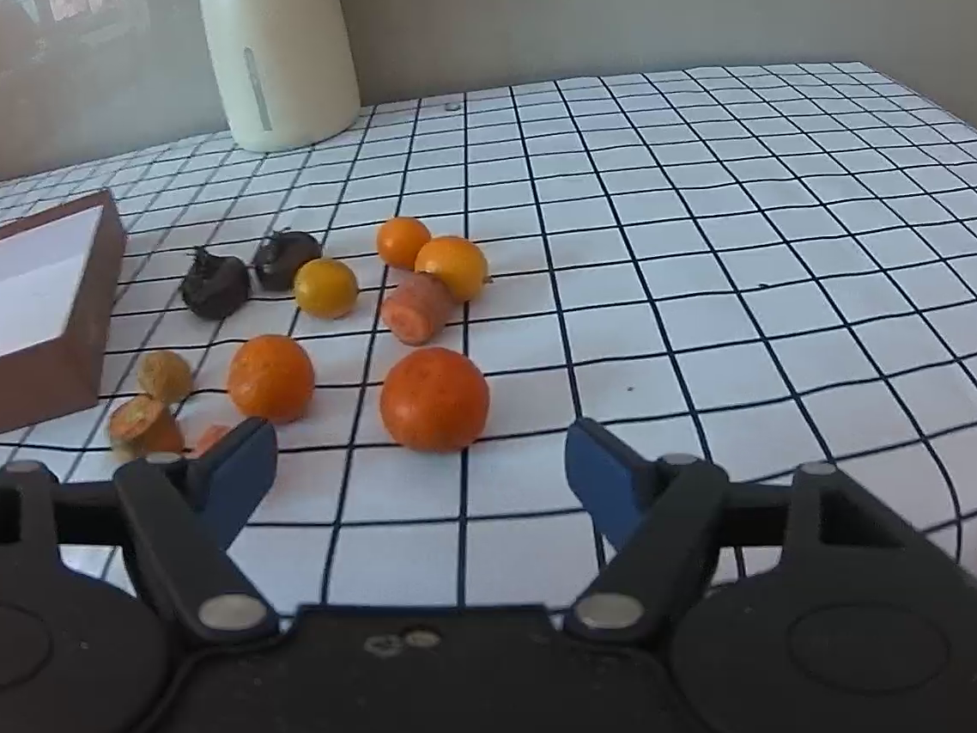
I'd like to know the width of the yellow fruit at (326, 285).
(A) 3.3 centimeters
(B) 6.8 centimeters

(A)

Depth of the yellow fruit at (326, 285) from the viewer?
(A) 16.4 centimeters
(B) 8.2 centimeters
(C) 32.5 centimeters
(D) 4.1 centimeters

(C)

